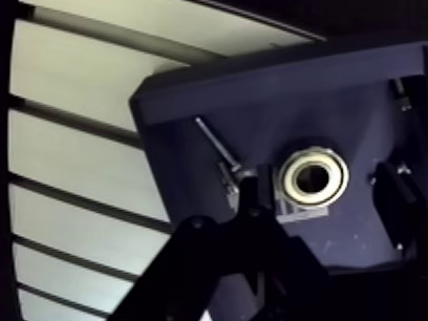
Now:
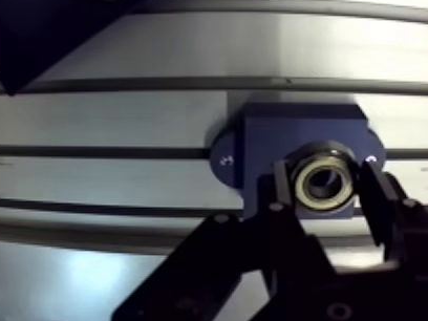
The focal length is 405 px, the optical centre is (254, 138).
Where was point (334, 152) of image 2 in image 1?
moved
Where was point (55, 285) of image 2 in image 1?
out of view
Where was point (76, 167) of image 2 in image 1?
out of view
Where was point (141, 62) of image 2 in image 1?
out of view
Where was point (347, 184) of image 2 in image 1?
moved
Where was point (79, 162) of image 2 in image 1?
out of view
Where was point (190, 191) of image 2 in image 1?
out of view
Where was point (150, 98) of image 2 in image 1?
out of view
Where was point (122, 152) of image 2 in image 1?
out of view
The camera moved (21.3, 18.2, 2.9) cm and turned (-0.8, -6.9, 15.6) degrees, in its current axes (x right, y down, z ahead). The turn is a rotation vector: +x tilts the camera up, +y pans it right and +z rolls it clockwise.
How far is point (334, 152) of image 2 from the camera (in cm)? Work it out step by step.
Same point in image 1: it moved, so can't triangulate
Estimated depth ≈ 17.7 cm
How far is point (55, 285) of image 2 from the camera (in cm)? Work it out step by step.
Same point in image 1: out of view, so can't triangulate
Estimated depth ≈ 31.0 cm
